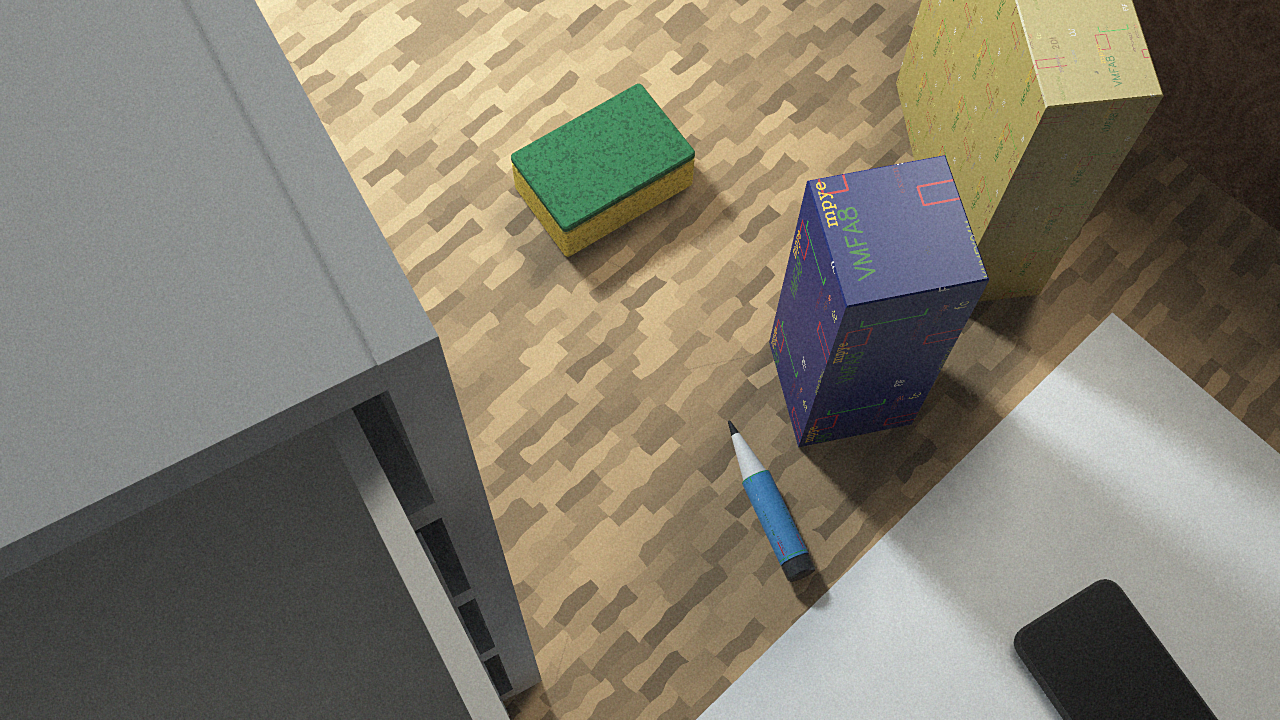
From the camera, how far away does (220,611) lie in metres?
0.426

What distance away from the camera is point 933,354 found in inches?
28.77

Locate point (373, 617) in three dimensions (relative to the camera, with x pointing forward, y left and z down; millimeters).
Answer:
(426, 82, 79)

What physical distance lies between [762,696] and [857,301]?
0.807ft

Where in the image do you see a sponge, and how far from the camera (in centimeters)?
(603,169), 85.6 centimeters

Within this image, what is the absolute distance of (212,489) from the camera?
44.1 centimetres

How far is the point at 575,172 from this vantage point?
85.5cm

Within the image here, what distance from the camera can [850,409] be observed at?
30.83 inches

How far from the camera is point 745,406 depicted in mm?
837

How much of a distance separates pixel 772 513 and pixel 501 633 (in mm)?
215

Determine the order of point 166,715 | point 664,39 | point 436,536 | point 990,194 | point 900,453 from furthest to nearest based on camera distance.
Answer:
1. point 664,39
2. point 900,453
3. point 990,194
4. point 436,536
5. point 166,715

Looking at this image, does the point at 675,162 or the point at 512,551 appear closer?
the point at 512,551

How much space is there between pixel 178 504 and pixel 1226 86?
75.1cm

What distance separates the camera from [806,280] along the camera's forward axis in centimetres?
71.8

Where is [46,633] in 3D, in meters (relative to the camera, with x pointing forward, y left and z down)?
(0.423, 0.181, 0.083)

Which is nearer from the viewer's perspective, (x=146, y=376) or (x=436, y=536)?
(x=146, y=376)

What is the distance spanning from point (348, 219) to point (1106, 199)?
26.05 inches

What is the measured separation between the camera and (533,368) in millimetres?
845
